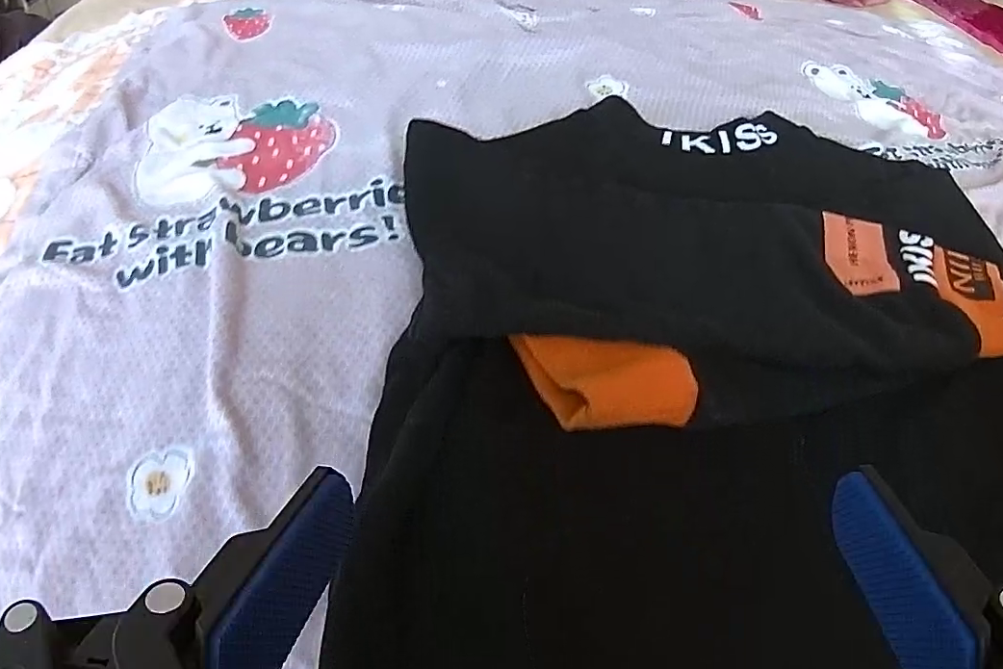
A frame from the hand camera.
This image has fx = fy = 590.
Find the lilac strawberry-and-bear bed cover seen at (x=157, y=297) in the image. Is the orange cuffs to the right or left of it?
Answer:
right
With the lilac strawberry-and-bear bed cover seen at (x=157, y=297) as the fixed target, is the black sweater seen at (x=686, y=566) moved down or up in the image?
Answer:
up
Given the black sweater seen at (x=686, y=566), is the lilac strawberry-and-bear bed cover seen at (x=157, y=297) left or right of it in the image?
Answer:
left
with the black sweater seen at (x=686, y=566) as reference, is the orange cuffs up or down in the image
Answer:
up
